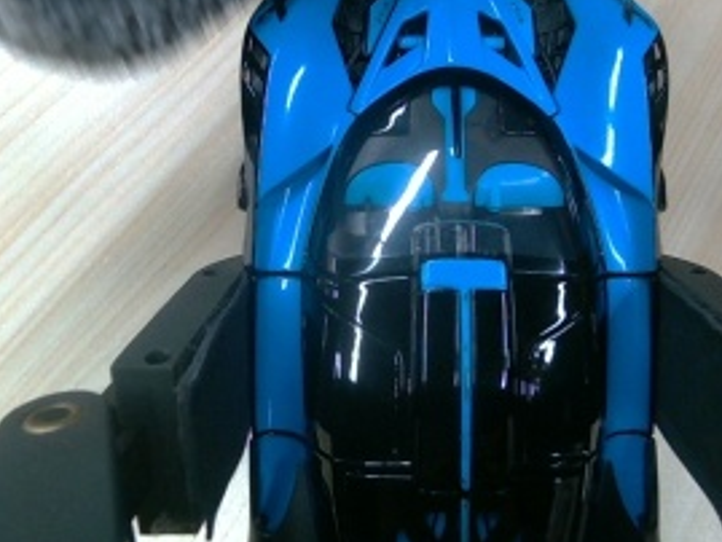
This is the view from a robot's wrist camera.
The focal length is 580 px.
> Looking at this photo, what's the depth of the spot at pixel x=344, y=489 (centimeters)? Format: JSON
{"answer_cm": 7.5}
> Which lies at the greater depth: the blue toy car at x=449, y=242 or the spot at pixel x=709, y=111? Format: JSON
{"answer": "spot at pixel x=709, y=111"}
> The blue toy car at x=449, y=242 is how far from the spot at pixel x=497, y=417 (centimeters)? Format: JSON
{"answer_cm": 2.2}
